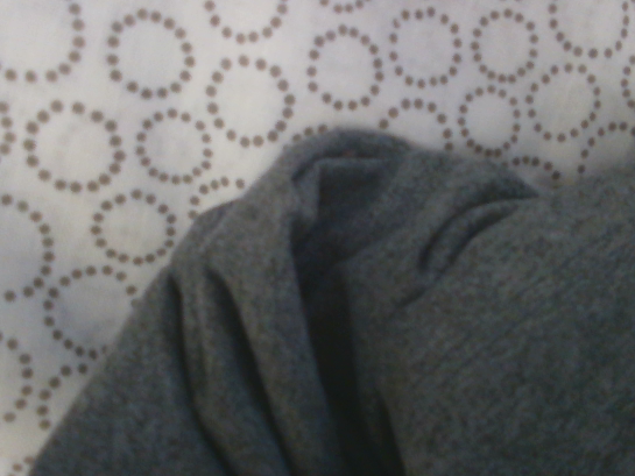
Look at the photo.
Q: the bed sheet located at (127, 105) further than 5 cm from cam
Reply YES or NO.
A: YES
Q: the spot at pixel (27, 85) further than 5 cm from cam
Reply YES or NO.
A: YES
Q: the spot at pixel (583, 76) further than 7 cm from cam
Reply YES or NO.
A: YES
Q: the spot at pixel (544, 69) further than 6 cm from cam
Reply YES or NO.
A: YES
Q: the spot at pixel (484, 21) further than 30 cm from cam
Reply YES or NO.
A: NO
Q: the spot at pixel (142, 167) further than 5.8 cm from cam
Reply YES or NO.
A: YES
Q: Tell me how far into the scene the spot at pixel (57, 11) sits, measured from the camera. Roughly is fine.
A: approximately 11 cm
